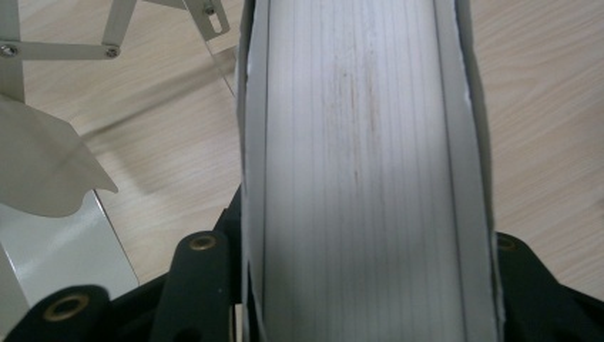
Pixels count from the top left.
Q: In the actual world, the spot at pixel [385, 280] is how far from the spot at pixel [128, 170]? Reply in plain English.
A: The 3D distance between the spot at pixel [385, 280] and the spot at pixel [128, 170] comes to 0.272 m.
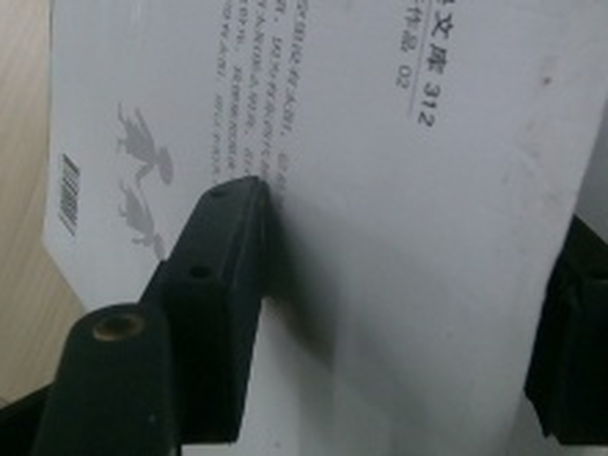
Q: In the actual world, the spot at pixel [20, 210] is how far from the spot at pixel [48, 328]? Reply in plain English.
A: The 3D distance between the spot at pixel [20, 210] and the spot at pixel [48, 328] comes to 0.062 m.
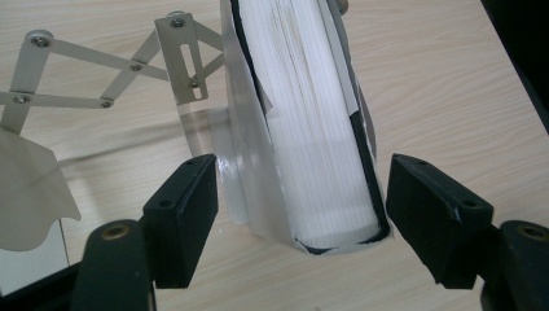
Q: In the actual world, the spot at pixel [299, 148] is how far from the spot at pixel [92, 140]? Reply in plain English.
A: The 3D distance between the spot at pixel [299, 148] and the spot at pixel [92, 140] comes to 0.274 m.
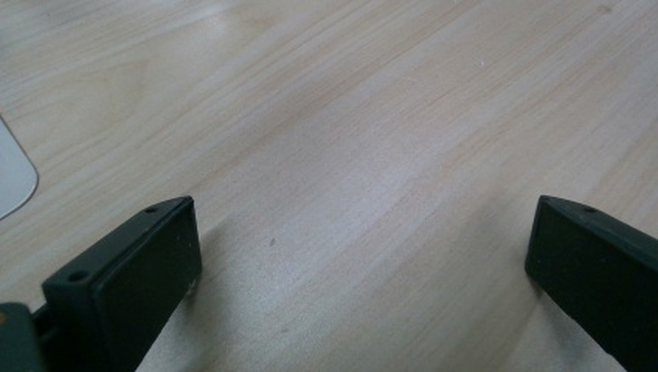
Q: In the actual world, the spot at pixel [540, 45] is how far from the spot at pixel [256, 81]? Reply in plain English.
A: The 3D distance between the spot at pixel [540, 45] and the spot at pixel [256, 81] comes to 0.116 m.
